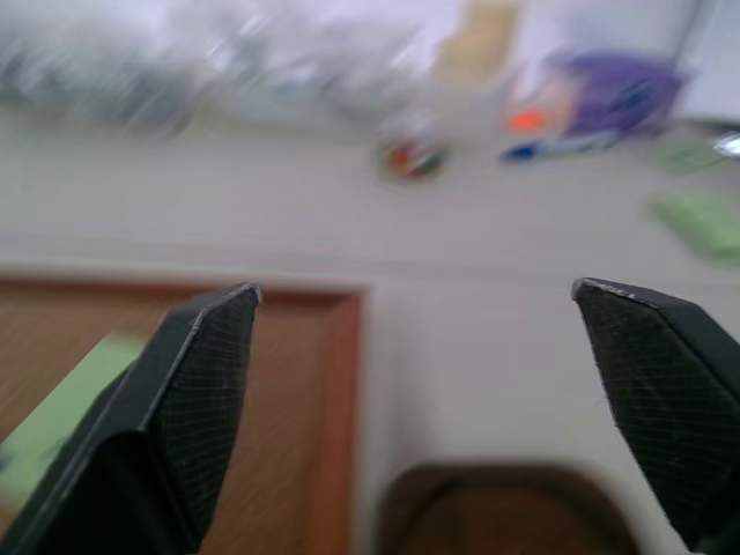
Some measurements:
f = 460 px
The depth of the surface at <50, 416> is 17.2 cm.
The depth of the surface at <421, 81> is 42.9 cm.
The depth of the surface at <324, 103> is 43.3 cm.
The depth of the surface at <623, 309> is 8.2 cm.
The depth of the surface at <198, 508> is 6.7 cm.
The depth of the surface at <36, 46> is 41.8 cm.
